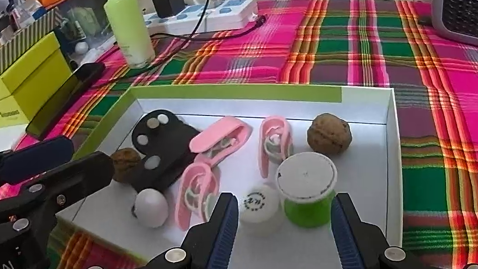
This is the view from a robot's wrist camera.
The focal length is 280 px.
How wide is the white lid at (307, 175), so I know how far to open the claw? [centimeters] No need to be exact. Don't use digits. three centimetres
